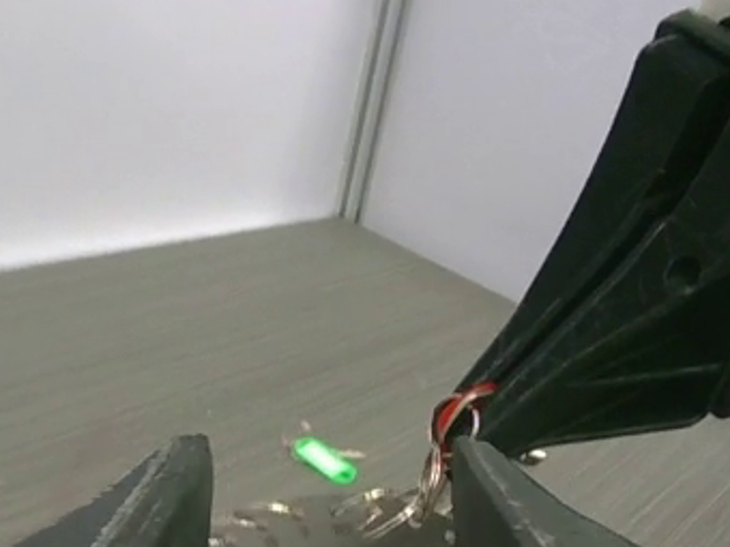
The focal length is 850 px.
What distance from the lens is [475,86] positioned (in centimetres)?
94.1

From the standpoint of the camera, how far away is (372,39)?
100.4 centimetres

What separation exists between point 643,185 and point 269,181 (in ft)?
2.552

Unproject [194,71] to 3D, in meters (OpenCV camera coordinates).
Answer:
(-0.166, -0.195, 0.837)

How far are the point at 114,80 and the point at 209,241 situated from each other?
0.615ft

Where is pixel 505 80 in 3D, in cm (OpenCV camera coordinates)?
(14.8, -20.2, 91.6)

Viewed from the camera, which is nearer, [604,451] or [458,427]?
[458,427]

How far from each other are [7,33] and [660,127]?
2.010ft

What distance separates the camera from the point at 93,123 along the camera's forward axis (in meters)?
0.771

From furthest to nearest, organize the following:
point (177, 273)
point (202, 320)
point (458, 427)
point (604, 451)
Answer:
point (177, 273), point (202, 320), point (604, 451), point (458, 427)

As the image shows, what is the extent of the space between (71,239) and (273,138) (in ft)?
0.855

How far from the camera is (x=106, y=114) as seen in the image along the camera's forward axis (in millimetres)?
778

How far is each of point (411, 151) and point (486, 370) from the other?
31.36 inches

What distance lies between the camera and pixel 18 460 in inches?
19.33

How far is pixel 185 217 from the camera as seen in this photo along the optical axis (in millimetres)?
896

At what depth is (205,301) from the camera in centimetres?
74.5

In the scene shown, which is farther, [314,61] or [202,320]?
[314,61]

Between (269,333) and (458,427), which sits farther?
(269,333)

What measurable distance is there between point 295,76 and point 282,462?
520 millimetres

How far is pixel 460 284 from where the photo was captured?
915mm

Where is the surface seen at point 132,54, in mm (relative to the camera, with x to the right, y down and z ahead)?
(-211, -197, 778)

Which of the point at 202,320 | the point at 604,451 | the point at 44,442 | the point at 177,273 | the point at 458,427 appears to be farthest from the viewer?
the point at 177,273

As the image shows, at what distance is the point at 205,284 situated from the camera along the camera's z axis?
77.9 centimetres
